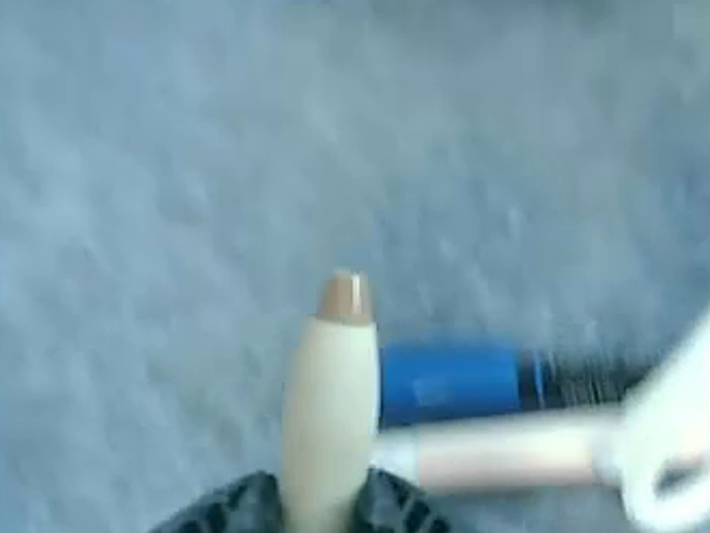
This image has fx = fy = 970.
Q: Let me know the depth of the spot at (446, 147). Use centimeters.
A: I'd estimate 27.9 centimeters.
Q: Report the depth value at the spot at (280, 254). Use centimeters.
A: Maybe 26.9 centimeters.
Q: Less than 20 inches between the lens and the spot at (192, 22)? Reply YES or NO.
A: YES
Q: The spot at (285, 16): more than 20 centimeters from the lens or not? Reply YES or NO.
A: YES
